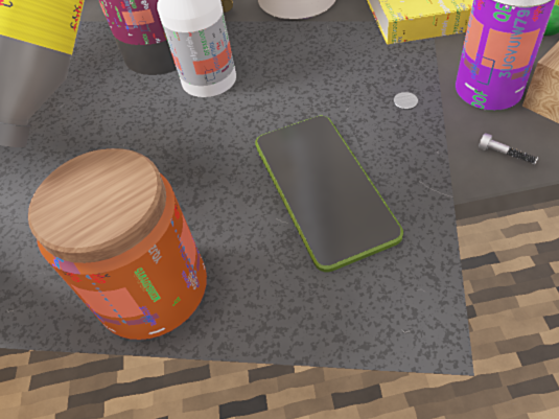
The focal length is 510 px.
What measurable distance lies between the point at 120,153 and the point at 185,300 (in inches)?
4.46

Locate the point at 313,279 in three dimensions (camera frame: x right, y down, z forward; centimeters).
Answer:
(2.7, 5.4, 40.2)

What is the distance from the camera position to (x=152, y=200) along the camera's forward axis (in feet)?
1.011

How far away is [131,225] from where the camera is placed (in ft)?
0.980

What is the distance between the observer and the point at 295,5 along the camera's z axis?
594 mm

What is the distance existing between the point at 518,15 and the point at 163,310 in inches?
14.11

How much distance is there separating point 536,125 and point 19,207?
0.484m

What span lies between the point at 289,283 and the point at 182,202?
0.128m

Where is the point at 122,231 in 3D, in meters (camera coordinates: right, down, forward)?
(-0.088, 0.012, 0.297)

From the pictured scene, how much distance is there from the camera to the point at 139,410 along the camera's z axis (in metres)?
1.160

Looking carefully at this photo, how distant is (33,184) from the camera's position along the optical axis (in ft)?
1.615

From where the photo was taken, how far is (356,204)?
16.93 inches

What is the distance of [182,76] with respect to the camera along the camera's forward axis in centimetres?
53.3

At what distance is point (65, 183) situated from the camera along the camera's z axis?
0.323m

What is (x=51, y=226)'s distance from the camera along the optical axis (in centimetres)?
30.4

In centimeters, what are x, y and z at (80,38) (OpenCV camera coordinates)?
(-24.0, -20.8, 62.9)
